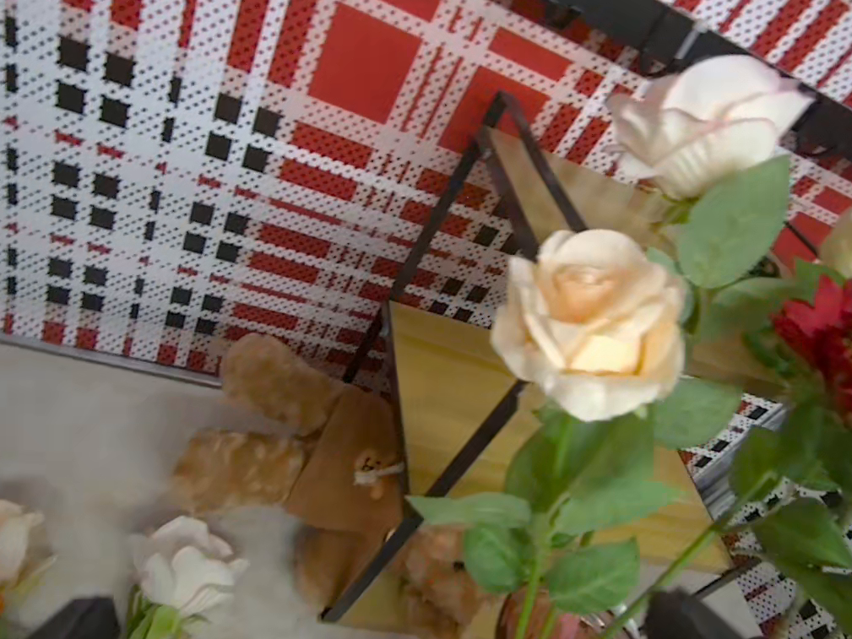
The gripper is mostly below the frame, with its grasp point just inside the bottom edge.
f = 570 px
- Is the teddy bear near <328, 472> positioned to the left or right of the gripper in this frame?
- Left.
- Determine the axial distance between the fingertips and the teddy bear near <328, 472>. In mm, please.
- About 302 millimeters.
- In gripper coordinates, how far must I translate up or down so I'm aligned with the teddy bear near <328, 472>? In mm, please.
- Down by 244 millimeters.
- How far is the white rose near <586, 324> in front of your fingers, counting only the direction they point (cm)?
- About 10.4 centimeters.
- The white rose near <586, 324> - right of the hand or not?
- Yes.
